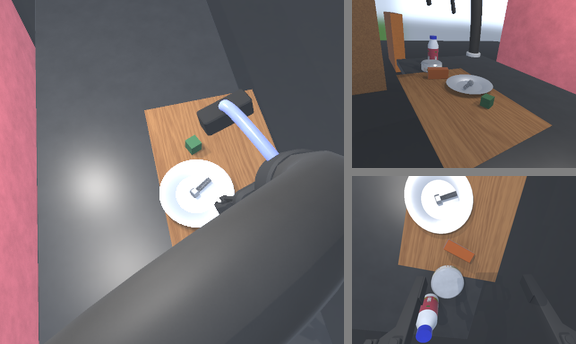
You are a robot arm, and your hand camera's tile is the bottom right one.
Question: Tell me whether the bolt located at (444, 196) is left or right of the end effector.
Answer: left

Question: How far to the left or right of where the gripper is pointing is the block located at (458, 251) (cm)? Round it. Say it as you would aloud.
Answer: two centimetres left

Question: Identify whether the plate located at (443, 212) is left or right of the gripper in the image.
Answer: left

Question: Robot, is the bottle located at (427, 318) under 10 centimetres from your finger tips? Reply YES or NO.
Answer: NO

